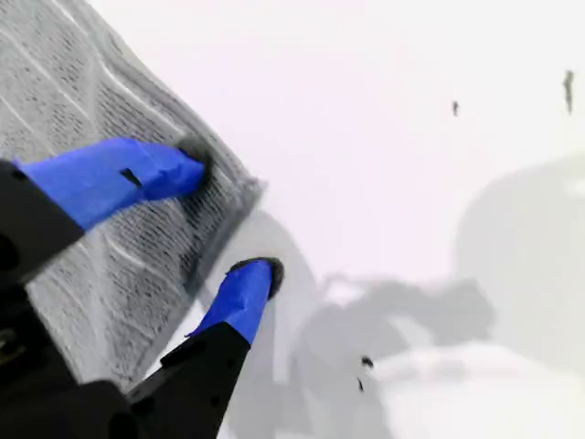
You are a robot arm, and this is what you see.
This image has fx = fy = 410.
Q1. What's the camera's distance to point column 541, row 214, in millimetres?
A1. Approximately 93 mm.

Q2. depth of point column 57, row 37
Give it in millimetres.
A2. The depth is 157 mm.

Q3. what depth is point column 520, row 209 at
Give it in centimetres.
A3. It's about 10 cm away.

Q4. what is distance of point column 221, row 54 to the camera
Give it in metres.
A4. Point column 221, row 54 sits about 0.13 m away.

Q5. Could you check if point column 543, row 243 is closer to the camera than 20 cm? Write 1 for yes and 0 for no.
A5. 1

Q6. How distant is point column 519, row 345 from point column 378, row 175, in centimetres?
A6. Approximately 5 cm.

